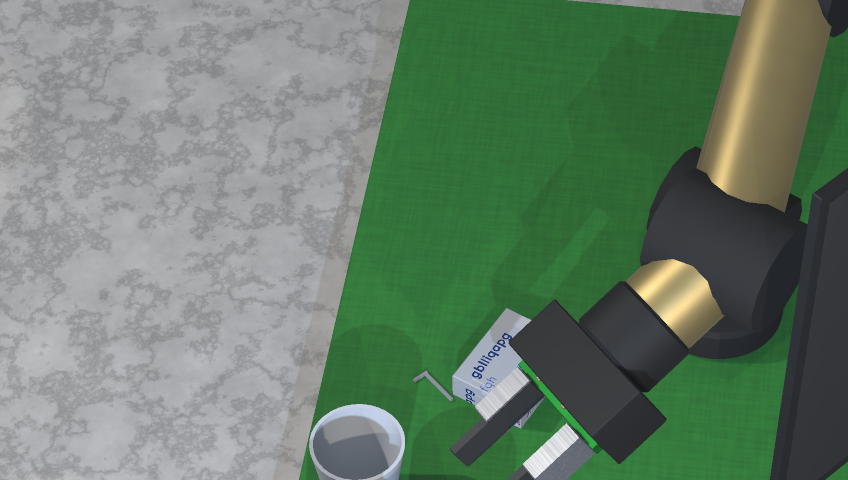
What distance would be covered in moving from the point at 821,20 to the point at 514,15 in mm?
543

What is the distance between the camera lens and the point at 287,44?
326.7 centimetres

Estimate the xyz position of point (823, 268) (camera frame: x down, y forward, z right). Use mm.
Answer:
(19, 1546, 260)

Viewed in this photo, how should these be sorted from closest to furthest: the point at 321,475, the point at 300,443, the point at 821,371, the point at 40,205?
1. the point at 821,371
2. the point at 321,475
3. the point at 300,443
4. the point at 40,205

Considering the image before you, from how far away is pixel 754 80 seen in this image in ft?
5.74

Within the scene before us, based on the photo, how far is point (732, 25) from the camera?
2257mm

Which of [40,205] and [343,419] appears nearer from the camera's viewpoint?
[343,419]

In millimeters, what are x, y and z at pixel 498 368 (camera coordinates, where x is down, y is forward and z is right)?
(106, 1969, 62)

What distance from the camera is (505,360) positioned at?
197.4cm

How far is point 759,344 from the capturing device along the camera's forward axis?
1999 mm

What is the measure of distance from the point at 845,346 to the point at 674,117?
1.855 feet

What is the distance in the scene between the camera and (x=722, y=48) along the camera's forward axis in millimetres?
2238

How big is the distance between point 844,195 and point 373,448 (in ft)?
1.79

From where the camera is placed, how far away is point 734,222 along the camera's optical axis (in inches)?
66.86

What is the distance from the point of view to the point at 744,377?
6.526 feet

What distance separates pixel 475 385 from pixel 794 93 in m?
0.39

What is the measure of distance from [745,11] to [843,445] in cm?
33.3

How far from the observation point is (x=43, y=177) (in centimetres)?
312.1

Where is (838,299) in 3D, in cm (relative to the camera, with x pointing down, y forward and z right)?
(4.0, 159.4, 27.8)

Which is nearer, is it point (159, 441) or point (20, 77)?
point (159, 441)

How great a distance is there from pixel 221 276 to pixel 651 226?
1354mm

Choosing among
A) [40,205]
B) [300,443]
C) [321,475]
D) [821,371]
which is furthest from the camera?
[40,205]

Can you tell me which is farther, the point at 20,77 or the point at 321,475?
the point at 20,77
